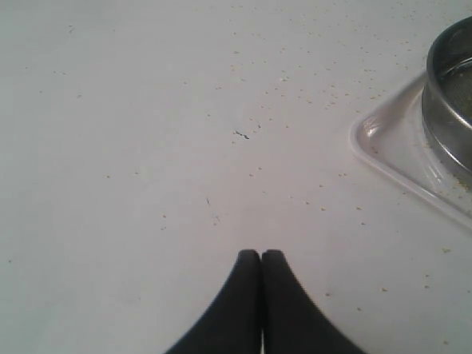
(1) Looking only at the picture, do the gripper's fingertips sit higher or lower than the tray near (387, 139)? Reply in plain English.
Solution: The gripper's fingertips are lower in the picture.
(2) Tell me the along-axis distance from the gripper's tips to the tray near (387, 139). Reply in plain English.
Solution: 19.6cm or so.
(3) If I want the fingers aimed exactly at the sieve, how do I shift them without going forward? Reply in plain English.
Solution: The move is 17.6cm right and 2.3cm up.
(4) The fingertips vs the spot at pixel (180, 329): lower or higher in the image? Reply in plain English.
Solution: In the image, the fingertips appear higher than the spot at pixel (180, 329).
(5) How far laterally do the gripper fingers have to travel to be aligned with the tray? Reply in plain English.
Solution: It's 10.2cm right.
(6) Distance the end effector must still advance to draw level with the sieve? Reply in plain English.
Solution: Approx. 23.4cm.
